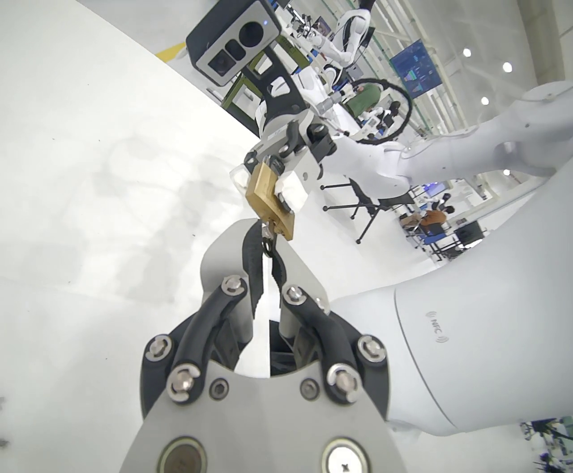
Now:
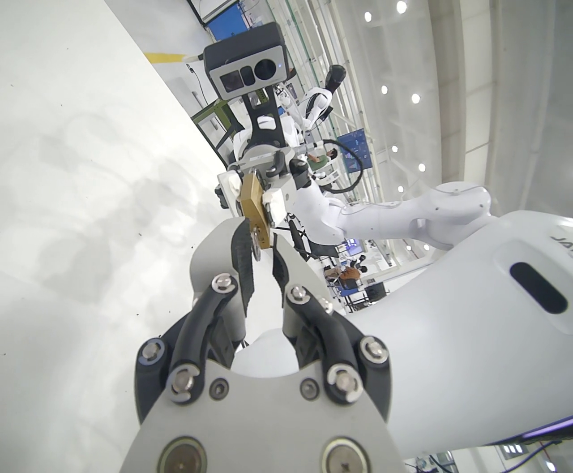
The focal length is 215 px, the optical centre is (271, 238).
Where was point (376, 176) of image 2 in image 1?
[449, 93]
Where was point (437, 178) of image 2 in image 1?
[530, 77]
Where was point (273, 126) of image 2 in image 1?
[287, 89]
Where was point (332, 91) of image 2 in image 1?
[369, 8]
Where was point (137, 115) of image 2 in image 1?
[166, 122]
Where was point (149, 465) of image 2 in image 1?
on the gripper
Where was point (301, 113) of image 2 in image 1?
[337, 47]
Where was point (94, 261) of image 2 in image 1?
[161, 269]
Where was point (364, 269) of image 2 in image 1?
[451, 210]
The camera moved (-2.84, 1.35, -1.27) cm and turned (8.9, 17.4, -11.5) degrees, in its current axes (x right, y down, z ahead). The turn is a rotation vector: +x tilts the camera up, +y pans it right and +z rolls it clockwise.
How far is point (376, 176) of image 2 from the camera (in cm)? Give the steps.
Same point in image 1: (449, 93)
Lens distortion: too large to triangulate
Estimated depth ≈ 551.1 cm
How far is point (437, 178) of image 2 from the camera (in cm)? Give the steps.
Same point in image 1: (530, 77)
Lens distortion: too large to triangulate
Estimated depth ≈ 476.8 cm
